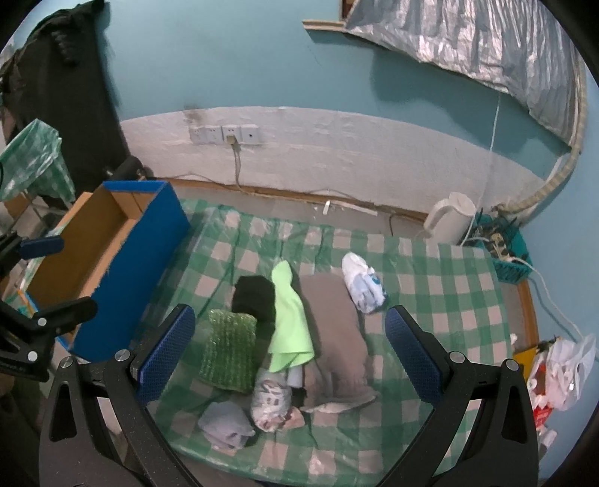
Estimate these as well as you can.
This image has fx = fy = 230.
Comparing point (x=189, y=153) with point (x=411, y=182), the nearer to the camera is point (x=411, y=182).
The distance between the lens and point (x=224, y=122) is 81 cm.
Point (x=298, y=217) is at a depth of 96 cm.
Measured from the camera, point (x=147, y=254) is 31 cm away.
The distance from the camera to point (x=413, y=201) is 88 cm.
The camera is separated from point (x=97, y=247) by 39 cm.
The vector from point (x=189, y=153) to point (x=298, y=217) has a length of 61 cm.
